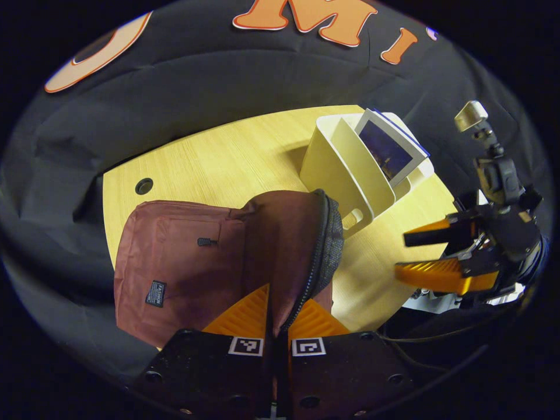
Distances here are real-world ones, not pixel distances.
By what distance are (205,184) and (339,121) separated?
341mm

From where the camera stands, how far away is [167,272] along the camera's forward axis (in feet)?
0.724

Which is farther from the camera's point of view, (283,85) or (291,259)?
(283,85)

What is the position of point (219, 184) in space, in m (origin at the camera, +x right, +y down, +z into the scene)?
(-0.141, -0.069, 0.409)

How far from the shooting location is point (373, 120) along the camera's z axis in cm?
28.3

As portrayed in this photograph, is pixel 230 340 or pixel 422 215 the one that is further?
pixel 422 215

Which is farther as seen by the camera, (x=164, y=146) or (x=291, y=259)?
(x=164, y=146)

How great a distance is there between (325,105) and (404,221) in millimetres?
581

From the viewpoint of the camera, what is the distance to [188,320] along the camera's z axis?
190 mm

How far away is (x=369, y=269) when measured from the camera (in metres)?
0.373

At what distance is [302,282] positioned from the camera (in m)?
0.109

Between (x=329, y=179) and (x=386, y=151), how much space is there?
134mm

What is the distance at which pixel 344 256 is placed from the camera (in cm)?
38.0

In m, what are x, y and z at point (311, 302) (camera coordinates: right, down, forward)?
(0.021, 0.068, 0.105)

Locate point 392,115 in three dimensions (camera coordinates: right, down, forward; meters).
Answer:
(0.324, -0.304, 0.388)

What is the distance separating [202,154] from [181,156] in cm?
6.0

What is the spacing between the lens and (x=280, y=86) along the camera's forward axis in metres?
0.407

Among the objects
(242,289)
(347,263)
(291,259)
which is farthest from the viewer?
(347,263)

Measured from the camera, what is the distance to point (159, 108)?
278 mm

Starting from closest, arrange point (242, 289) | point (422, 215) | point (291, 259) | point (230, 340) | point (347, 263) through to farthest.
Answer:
point (230, 340) < point (291, 259) < point (242, 289) < point (347, 263) < point (422, 215)

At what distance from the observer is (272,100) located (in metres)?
0.470

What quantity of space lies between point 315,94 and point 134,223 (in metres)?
0.668

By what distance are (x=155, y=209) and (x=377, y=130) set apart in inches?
17.44
